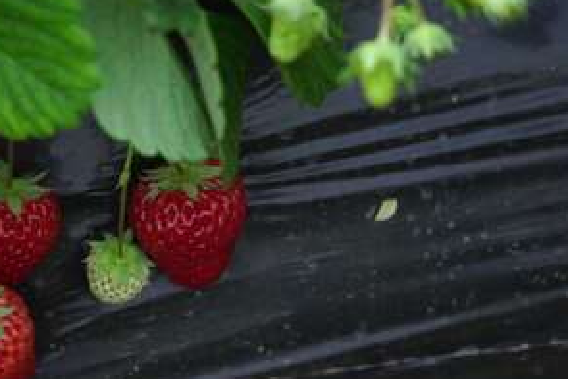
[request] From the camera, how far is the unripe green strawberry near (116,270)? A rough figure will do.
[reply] Approx. 65 centimetres
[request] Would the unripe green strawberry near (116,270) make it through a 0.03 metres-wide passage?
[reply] Yes
